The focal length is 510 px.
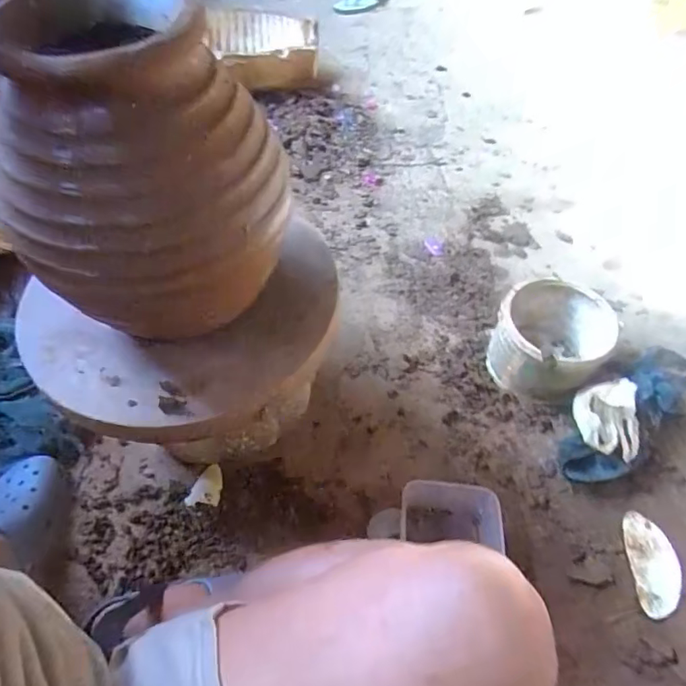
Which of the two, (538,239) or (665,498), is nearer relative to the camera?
(665,498)

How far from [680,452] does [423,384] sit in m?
0.404

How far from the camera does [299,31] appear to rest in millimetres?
1327

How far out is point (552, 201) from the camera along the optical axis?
1159mm

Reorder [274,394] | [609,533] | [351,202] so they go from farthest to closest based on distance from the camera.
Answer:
[351,202] → [609,533] → [274,394]

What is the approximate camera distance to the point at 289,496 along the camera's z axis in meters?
0.782

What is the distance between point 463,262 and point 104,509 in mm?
774

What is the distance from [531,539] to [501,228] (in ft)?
2.154

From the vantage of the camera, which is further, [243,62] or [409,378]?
[243,62]

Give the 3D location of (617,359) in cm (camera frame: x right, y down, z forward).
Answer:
(41.4, 2.5, 77.1)

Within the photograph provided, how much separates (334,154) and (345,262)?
375 mm

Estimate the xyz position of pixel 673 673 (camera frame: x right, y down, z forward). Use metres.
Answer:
(0.408, 0.408, 0.630)

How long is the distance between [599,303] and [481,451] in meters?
0.317

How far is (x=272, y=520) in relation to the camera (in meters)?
0.757

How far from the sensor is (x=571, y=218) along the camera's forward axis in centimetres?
113.1

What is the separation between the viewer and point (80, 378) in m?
0.581

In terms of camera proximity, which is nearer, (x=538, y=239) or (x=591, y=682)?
(x=591, y=682)

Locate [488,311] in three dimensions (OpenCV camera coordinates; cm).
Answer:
(27.4, -6.0, 96.0)

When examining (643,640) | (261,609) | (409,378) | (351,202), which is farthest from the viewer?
(351,202)

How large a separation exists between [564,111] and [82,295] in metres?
1.325

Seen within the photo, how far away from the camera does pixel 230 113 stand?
458 millimetres

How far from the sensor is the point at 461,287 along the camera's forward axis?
3.291 ft

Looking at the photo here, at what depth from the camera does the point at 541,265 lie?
41.56 inches
